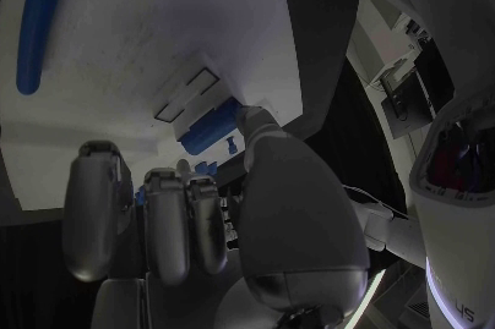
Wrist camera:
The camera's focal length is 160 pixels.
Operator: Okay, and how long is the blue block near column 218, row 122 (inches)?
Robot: roughly 2.4 inches
